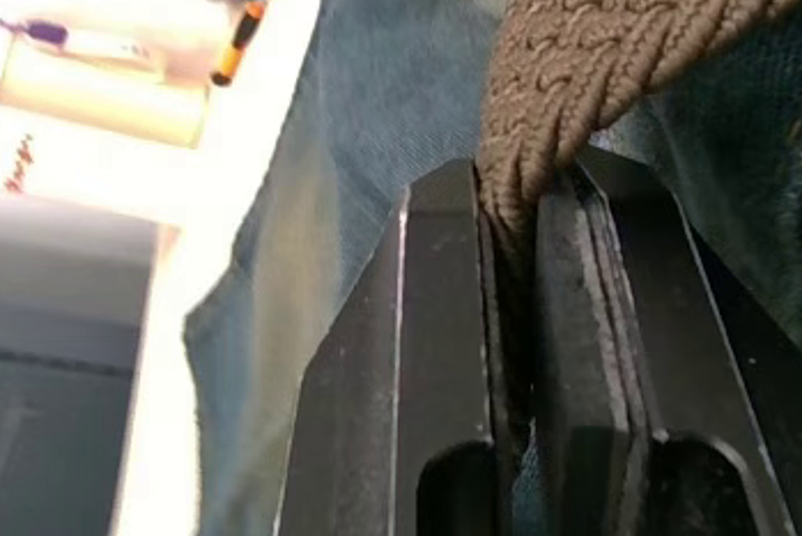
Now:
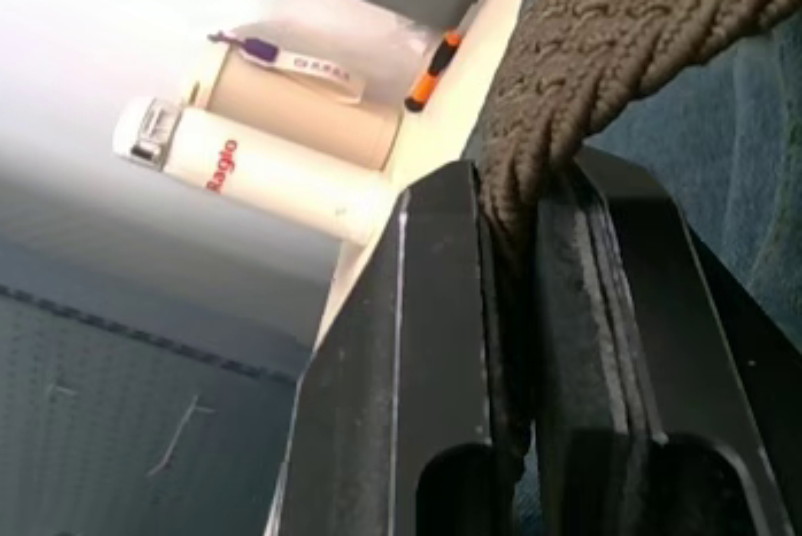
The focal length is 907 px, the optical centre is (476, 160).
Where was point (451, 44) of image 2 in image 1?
[253, 16]
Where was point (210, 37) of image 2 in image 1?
out of view
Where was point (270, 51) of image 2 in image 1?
[58, 34]
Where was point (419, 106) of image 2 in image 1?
[226, 80]
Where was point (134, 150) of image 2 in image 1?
out of view
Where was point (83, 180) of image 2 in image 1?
out of view
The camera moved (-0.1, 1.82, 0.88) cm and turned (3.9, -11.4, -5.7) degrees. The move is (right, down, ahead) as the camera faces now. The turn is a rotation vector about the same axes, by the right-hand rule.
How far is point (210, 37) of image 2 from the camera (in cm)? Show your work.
Same point in image 1: out of view, so can't triangulate
Depth by eye ≈ 83.3 cm
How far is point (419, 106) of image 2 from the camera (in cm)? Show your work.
Same point in image 1: (226, 80)
Lens distortion: small
With the camera's turn undone = (226, 80) rotated by (-3.9, 11.4, 5.7) degrees = (419, 129)
Shift in y = 129 − 106 = 23 px
Pixels from centre = 129 − 160 = -31 px
Depth = (focal length × move down − pixels from centre × move ahead) / shift = (907 × 1.82 − (-31) × 0.88) / 23 = (1650.74 − (-27.28)) / 23 = 1678.02 / 23 = 73.0 cm
